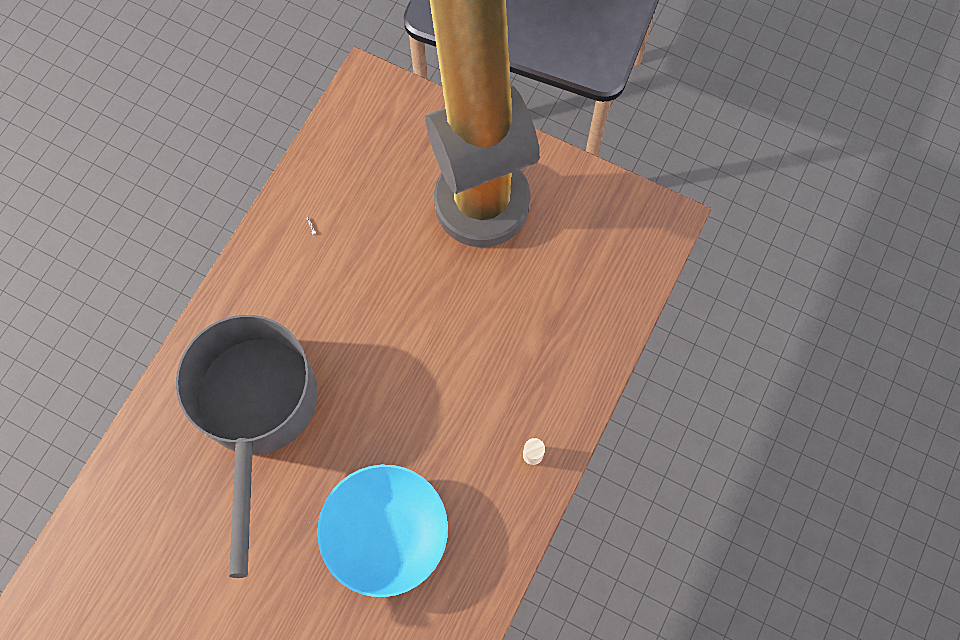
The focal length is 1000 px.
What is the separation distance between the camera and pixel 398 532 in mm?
1312

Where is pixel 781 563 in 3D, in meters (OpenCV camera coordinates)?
(0.607, 0.490, 2.012)

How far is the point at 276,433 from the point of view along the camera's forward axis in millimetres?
1275

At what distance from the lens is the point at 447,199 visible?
1429 mm

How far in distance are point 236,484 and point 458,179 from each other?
0.466 m

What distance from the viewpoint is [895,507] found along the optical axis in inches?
80.57

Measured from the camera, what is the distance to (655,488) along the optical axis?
2.060 meters

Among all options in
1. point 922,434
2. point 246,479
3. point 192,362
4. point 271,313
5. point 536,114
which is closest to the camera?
point 246,479

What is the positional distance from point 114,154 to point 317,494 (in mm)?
1310

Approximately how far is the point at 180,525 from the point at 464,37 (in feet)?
2.405

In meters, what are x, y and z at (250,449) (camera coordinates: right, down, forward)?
(-0.289, 0.163, 1.259)

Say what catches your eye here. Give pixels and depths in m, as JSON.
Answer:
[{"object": "cylinder", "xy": [533, 451], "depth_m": 1.306}, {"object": "bowl", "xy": [382, 530], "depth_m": 1.313}]

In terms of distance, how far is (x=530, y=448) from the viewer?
130.8 centimetres

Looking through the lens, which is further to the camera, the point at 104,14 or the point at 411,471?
the point at 104,14

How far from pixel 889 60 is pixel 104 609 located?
2.074 meters

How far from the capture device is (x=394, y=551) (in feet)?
4.278

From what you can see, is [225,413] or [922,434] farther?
[922,434]

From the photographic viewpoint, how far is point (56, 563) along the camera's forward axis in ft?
4.278
